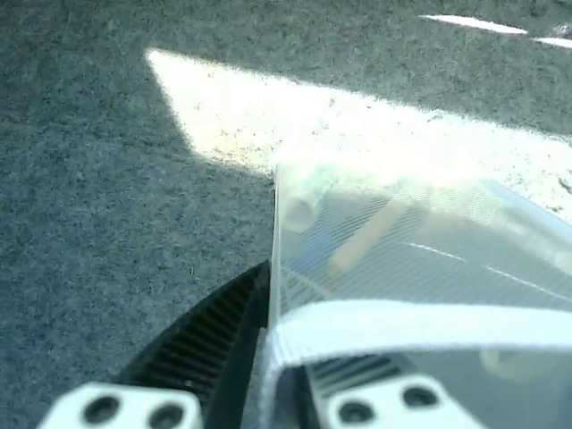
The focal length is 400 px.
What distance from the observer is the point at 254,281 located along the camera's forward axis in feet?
0.42

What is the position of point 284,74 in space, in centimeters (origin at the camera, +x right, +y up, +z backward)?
(-0.1, 10.0, -28.8)

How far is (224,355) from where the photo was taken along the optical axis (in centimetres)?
9.3

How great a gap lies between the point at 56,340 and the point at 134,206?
0.10 m

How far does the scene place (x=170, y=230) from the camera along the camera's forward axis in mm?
276

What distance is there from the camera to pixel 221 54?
0.29 meters

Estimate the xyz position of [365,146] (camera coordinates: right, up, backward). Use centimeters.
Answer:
(5.4, 4.7, -28.0)

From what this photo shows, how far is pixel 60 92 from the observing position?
289 mm

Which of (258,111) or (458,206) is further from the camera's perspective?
(258,111)

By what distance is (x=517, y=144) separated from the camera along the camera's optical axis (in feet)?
0.92

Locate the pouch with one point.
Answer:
[402,259]

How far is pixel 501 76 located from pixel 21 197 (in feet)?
1.14

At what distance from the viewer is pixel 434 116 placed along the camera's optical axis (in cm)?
28.3

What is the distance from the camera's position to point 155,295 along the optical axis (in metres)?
0.27

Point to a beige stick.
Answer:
[366, 237]

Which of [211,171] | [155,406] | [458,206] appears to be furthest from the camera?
[211,171]

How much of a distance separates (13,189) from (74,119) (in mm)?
64

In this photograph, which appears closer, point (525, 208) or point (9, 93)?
point (525, 208)

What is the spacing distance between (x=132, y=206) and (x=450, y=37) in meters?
0.25
